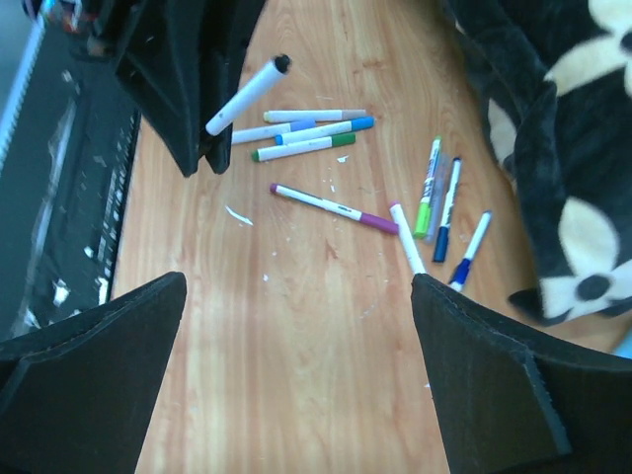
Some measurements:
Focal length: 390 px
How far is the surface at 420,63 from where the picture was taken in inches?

20.8 inches.

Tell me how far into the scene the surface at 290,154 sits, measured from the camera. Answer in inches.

17.0 inches.

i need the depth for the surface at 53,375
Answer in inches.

3.0 inches.

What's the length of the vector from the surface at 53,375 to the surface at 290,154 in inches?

14.8 inches.

